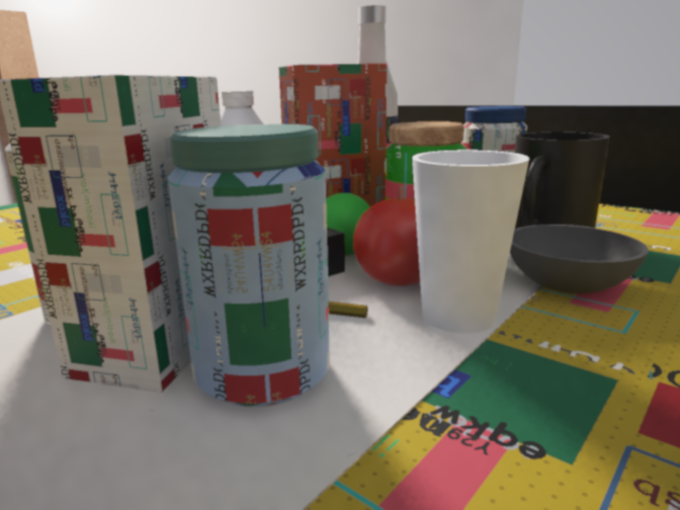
* **the cup located at 465,233 depth value:** 287 millimetres.
* **the box located at 107,216 depth value:** 227 millimetres.
* **the mug located at 562,177 depth value:** 442 millimetres.
* **the jar located at 252,259 depth value:** 213 millimetres.
